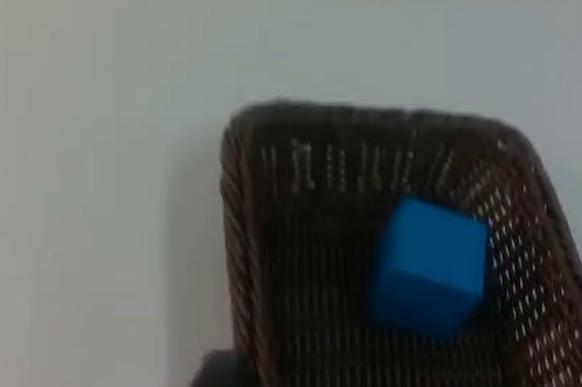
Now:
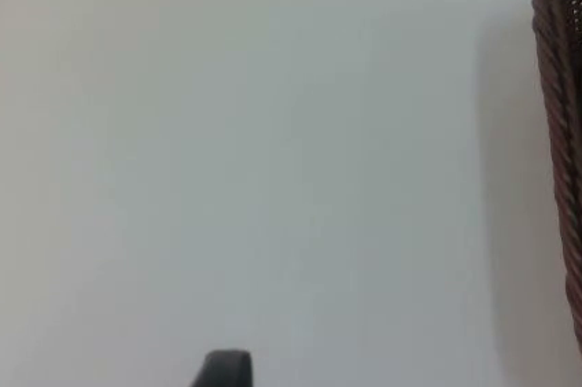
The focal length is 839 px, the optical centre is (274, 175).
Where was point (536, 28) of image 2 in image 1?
[222, 189]
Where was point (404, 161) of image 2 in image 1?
[74, 332]
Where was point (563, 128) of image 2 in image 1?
[246, 320]
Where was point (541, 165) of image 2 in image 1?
[227, 334]
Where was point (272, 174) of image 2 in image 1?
out of view
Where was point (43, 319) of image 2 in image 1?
out of view
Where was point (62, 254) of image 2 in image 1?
out of view
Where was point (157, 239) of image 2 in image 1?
out of view
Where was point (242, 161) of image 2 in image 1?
out of view
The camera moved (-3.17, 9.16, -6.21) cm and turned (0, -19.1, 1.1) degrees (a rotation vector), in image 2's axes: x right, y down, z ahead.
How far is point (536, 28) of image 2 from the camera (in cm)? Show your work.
Match in image 1: (222, 189)
Lens distortion: small
With the camera's turn undone = (222, 189) rotated by (0, 19.1, -1.1) degrees = (508, 188)
Shift in y = 188 - 28 = 160 px
Pixels from centre = 188 - 175 = 13 px
Depth = (focal length * move down - pixels from centre * move ahead) / shift = (839 * 9.16 - 13 * (-6.21)) / 160 = (7685.24 - (-80.73)) / 160 = 7765.97 / 160 = 48.5 cm
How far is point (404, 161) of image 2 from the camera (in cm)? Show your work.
Match in image 1: (74, 332)
Lens distortion: small
With the camera's turn undone = (74, 332) rotated by (0, 19.1, -1.1) degrees = (361, 330)
Shift in y = 330 - 161 = 169 px
Pixels from centre = 330 - 175 = 155 px
Depth = (focal length * move down - pixels from centre * move ahead) / shift = (839 * 9.16 - 155 * (-6.21)) / 169 = (7685.24 - (-962.55)) / 169 = 8647.79 / 169 = 51.2 cm
